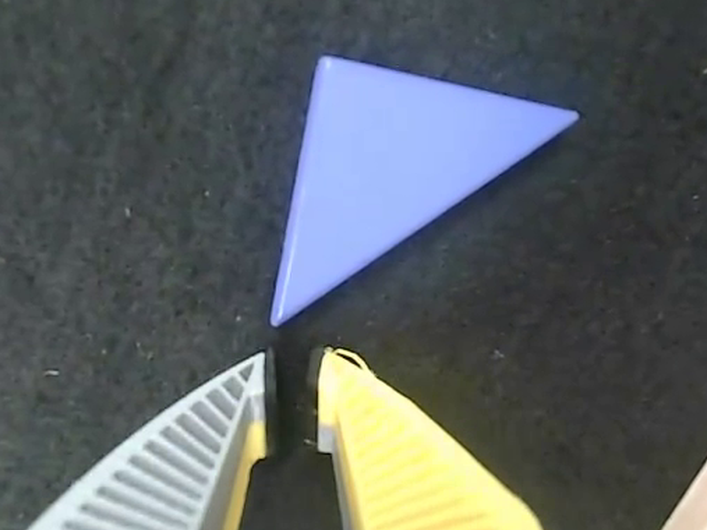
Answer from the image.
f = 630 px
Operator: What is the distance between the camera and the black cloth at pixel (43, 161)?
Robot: Estimated at 4.4 inches.
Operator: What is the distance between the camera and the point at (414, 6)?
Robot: Estimated at 4.7 inches.
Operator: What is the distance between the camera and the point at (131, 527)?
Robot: Estimated at 3.2 inches.
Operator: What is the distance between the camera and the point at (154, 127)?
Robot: Estimated at 4.5 inches.
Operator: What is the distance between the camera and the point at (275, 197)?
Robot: Estimated at 4.7 inches.
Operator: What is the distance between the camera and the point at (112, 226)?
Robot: Estimated at 4.5 inches.
